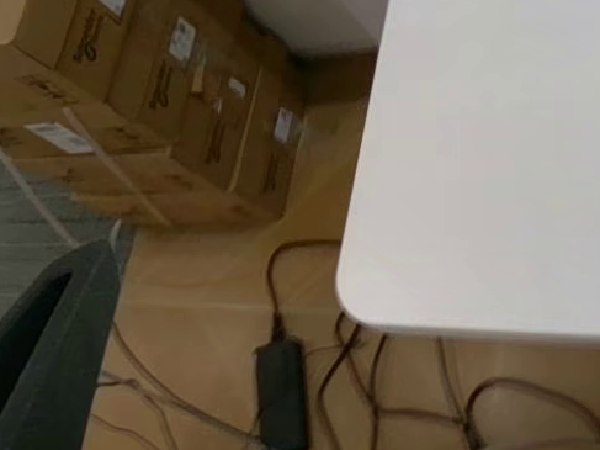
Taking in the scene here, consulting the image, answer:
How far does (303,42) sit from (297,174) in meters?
0.230

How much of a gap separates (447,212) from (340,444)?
33.25 inches

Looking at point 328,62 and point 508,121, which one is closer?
point 508,121

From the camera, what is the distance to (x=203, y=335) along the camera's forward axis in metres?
1.413

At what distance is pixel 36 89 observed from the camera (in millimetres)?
1042

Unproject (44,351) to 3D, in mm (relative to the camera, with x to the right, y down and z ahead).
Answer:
(-30, 15, 98)

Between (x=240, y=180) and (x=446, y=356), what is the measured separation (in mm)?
423

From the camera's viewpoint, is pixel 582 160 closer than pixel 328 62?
Yes

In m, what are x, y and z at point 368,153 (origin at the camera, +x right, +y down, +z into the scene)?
(0.040, -0.039, 0.450)

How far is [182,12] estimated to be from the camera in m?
1.139

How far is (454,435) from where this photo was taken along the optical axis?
1.084m

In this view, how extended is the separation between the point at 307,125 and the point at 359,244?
1.033 meters

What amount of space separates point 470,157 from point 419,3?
110 mm

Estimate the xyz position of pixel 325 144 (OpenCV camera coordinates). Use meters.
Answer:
(0.048, -0.137, 1.411)

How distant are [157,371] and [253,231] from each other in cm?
30.7

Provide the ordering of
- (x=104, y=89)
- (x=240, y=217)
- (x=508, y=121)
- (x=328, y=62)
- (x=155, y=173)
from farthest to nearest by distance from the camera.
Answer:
(x=328, y=62)
(x=240, y=217)
(x=155, y=173)
(x=104, y=89)
(x=508, y=121)

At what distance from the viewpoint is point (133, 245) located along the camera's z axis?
5.197 ft

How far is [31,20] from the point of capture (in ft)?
3.084

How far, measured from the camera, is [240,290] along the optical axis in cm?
140.3

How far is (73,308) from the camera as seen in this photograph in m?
0.106

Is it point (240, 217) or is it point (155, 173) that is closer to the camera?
point (155, 173)

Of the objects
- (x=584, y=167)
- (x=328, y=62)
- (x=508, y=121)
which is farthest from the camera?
(x=328, y=62)

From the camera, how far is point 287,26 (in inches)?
49.97
